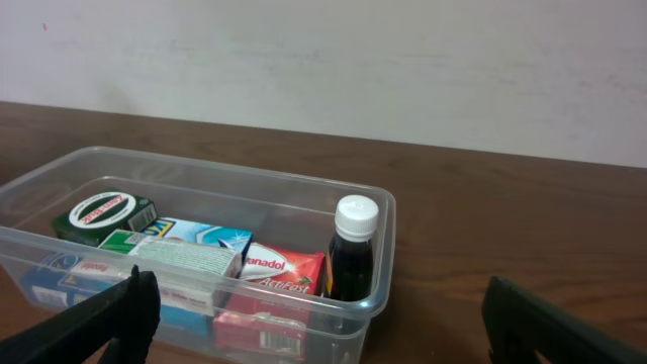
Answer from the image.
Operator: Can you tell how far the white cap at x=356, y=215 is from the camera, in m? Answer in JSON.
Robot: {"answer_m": 0.224}
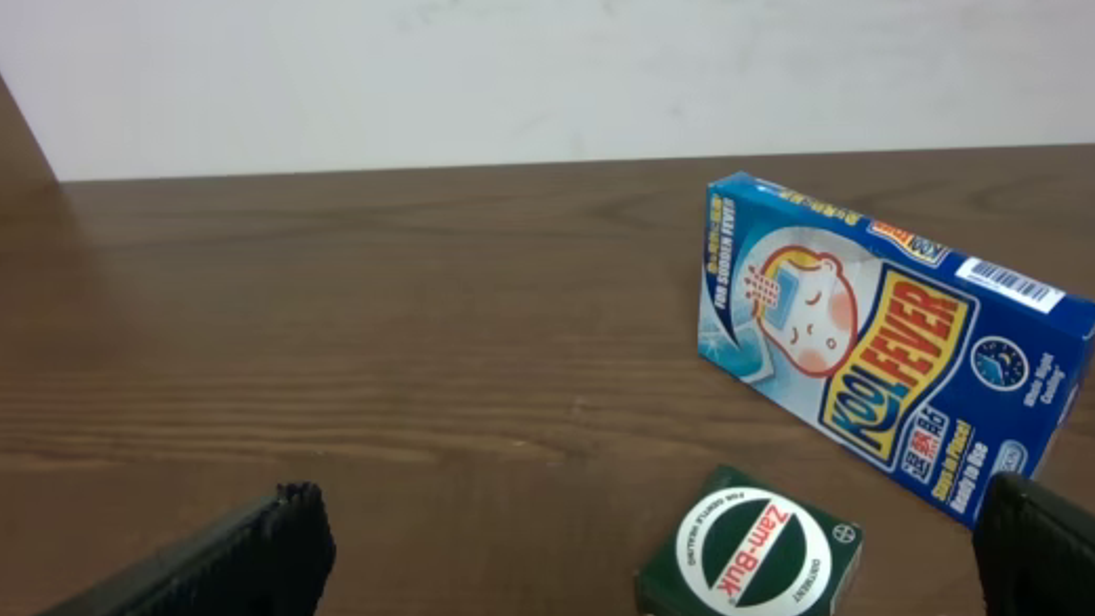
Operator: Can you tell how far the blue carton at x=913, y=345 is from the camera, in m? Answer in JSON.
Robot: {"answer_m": 0.275}
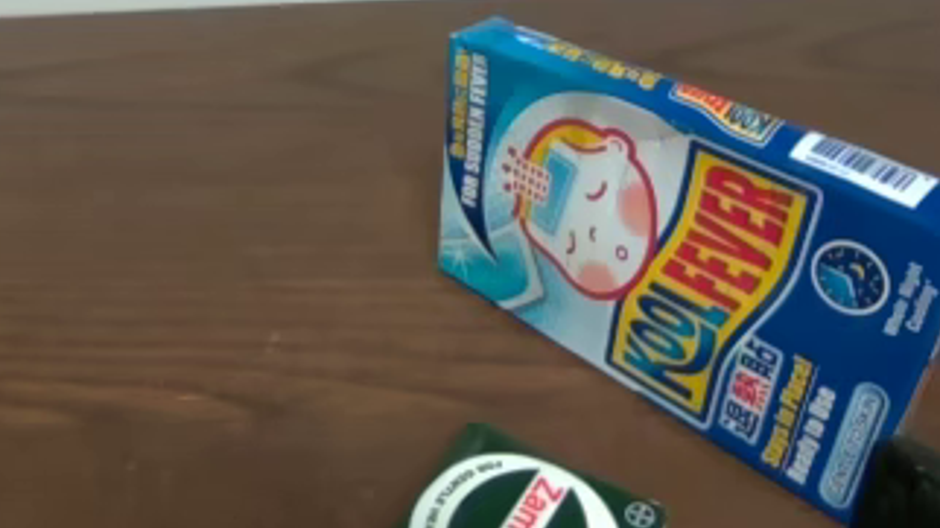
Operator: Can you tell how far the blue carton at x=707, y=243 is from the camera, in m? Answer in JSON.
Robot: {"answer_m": 0.283}
